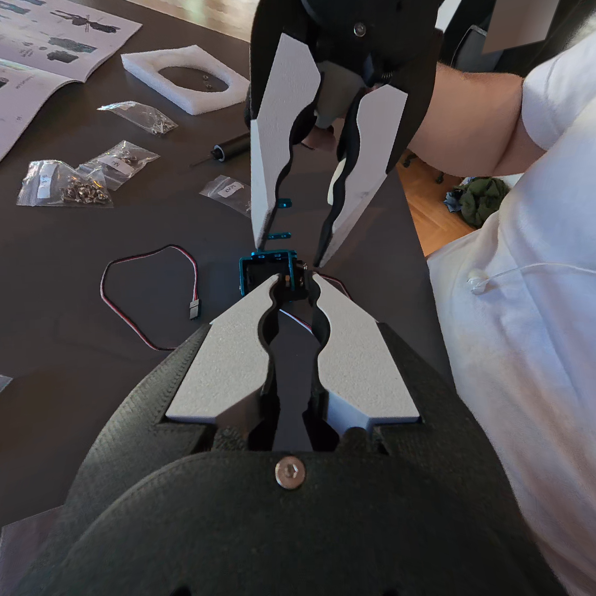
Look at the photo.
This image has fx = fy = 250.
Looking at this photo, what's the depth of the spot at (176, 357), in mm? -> around 81 mm
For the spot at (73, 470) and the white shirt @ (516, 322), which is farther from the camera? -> the white shirt @ (516, 322)
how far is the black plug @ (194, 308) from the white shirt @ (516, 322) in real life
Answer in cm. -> around 23 cm
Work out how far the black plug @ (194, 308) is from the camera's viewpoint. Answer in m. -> around 0.18 m
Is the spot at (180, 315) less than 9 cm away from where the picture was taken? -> no
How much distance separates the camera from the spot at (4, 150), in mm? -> around 203 mm
